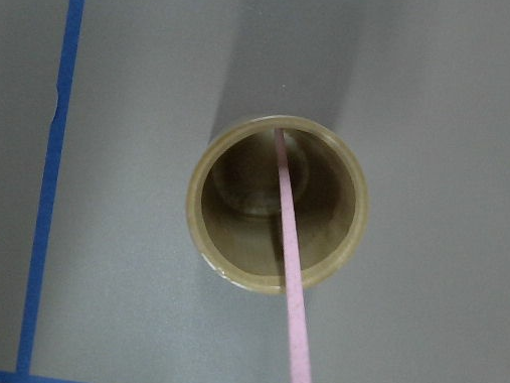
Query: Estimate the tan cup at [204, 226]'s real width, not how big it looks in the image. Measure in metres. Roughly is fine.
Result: Around 0.09 metres
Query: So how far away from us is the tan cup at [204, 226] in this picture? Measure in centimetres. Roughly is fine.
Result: Around 22 centimetres
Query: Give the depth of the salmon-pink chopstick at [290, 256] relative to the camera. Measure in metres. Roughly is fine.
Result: Around 0.20 metres
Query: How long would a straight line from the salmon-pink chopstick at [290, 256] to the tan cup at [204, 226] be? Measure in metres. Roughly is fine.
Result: Around 0.04 metres
